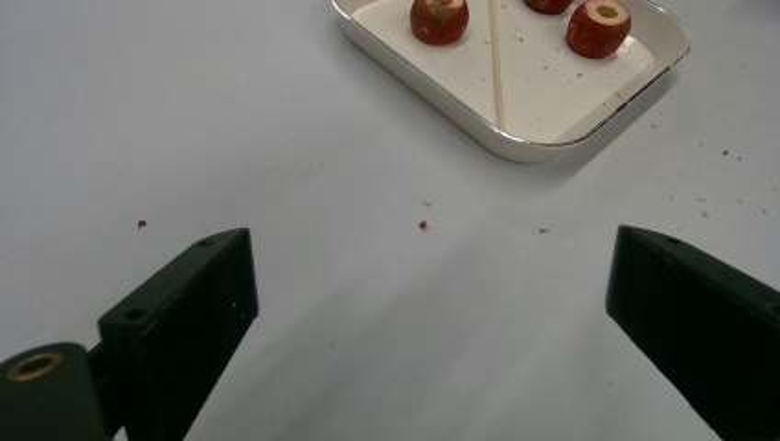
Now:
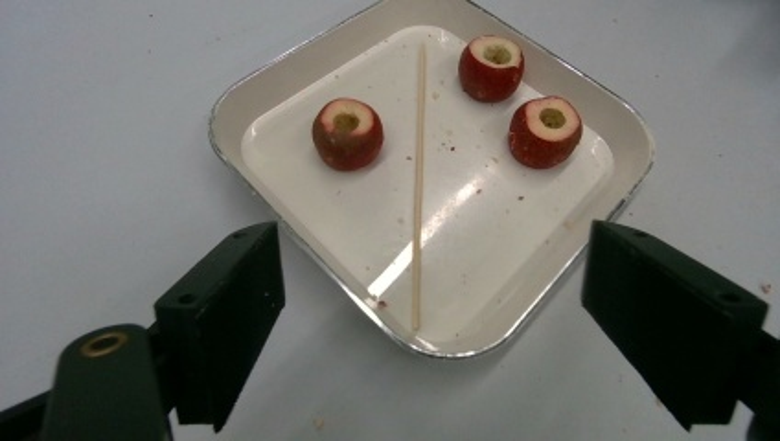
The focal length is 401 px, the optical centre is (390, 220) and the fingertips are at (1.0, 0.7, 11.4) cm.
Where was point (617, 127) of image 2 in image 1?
[656, 35]
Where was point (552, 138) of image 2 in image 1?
[608, 23]
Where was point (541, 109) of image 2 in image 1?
[597, 5]
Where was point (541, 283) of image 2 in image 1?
[600, 122]
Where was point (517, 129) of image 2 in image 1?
[578, 20]
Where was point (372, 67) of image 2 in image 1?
out of view
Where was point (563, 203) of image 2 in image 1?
[615, 81]
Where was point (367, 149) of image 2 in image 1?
[457, 23]
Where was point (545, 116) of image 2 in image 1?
[600, 10]
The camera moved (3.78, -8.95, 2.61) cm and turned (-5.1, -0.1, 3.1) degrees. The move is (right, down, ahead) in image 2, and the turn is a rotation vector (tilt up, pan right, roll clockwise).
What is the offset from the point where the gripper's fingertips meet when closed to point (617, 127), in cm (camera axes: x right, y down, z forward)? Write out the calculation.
Same point in image 1: (656, 35)
Lens distortion: small
With the camera's turn undone = (656, 35) rotated by (5.1, 0.1, -3.1) degrees = (658, -26)
Disparity in y = -26 − 127 = -153 px
Pixels from centre = -26 − 220 = -246 px
Depth = (focal length × move down − pixels from centre × move ahead) / disparity = (401 × (-8.95) − (-246) × 2.61) / (-153) = (-3588.95 − (-642.06)) / (-153) = -2946.89 / (-153) = 19.3 cm
Right of the camera = (x − centre x) × depth / focal length = (617 − 390) × 19.3 / 401 = 10.9 cm
Down from the camera = (y − centre y) × depth / focal length = (127 − 220) × 19.3 / 401 = -4.5 cm
From the fingertips = (right, down, depth) − fingertips = (10.9, -4.5, 19.3) − (1.0, 0.7, 11.4) = (9.9, -5.2, 7.9) cm
Between the fingers? no
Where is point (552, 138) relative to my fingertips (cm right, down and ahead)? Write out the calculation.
Same point in image 1: (608, 23)
Lens distortion: small
With the camera's turn undone = (608, 23) rotated by (5.1, 0.1, -3.1) degrees = (608, -36)
Disparity in y = -36 − 138 = -174 px
Pixels from centre = -36 − 220 = -256 px
Depth = (focal length × move down − pixels from centre × move ahead) / disparity = (401 × (-8.95) − (-256) × 2.61) / (-174) = (-3588.95 − (-668.16)) / (-174) = -2920.79 / (-174) = 16.8 cm
Right of the camera = (x − centre x) × depth / focal length = (552 − 390) × 16.8 / 401 = 6.8 cm
Down from the camera = (y − centre y) × depth / focal length = (138 − 220) × 16.8 / 401 = -3.4 cm
From the fingertips = (right, down, depth) − fingertips = (6.8, -3.4, 16.8) − (1.0, 0.7, 11.4) = (5.8, -4.1, 5.4) cm
Between the fingers? no
